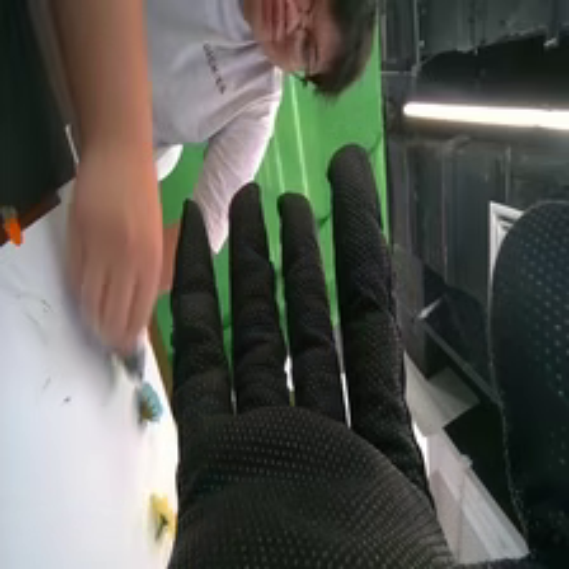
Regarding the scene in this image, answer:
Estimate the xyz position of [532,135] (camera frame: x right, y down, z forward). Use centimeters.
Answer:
(122.7, -41.2, 142.5)

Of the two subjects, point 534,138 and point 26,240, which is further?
point 534,138

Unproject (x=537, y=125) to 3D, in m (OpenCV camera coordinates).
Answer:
(1.164, -0.410, 1.326)

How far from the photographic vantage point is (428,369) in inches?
112.61

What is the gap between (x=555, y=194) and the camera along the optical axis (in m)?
1.37

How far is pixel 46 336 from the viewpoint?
23.4cm

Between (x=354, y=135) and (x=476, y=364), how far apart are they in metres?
1.69

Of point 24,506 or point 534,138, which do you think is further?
point 534,138

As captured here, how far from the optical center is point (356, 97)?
1.27m

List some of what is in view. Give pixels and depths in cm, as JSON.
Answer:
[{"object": "blue flower", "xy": [151, 402], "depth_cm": 37.3}, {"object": "yellow flower", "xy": [163, 514], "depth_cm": 36.1}]

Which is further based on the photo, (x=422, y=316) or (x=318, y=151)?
(x=422, y=316)

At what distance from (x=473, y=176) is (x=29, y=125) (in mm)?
2039

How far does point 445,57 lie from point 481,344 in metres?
1.22

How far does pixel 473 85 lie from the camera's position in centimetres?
175.8

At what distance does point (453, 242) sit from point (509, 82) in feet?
2.01

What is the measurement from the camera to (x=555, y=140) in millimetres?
1343

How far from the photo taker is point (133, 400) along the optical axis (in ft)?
1.17

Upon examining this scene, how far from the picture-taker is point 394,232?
2506 mm
